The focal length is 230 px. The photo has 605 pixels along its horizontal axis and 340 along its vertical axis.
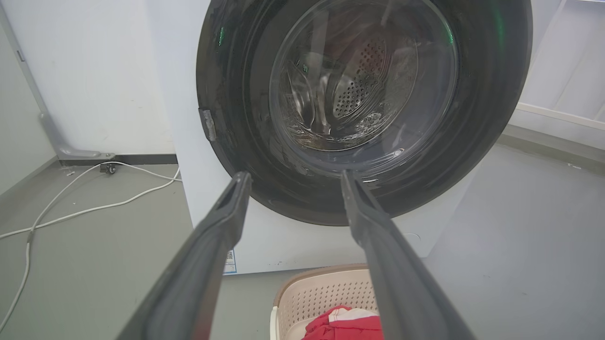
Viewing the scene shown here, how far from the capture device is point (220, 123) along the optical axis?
13.22 inches

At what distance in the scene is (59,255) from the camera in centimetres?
65.2

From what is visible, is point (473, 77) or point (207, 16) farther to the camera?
point (473, 77)

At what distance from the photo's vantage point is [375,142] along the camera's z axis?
476 mm

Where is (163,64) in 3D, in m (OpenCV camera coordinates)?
(-0.186, -0.133, 0.309)

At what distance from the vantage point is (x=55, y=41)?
2.458 ft

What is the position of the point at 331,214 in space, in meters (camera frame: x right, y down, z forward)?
(0.059, 0.103, 0.463)

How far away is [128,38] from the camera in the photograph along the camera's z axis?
784 millimetres

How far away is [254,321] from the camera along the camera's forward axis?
53.1cm

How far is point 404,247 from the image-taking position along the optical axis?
0.212 ft

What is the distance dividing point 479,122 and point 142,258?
2.895 feet

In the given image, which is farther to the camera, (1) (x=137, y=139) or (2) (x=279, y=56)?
(1) (x=137, y=139)

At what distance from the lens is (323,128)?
453 mm

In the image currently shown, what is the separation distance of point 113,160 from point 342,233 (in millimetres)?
1053

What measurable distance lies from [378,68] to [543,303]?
2.433ft

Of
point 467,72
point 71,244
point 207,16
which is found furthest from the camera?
point 71,244

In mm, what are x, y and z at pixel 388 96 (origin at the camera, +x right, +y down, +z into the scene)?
(164, -126, 438)

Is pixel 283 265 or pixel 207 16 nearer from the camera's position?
pixel 207 16

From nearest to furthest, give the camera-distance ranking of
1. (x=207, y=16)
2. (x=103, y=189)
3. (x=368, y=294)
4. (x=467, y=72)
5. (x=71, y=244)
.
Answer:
(x=207, y=16), (x=467, y=72), (x=368, y=294), (x=71, y=244), (x=103, y=189)

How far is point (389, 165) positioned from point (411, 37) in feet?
0.734

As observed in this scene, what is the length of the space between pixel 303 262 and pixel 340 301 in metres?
0.127

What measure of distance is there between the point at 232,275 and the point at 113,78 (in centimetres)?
84.8

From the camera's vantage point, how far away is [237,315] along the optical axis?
0.543 meters
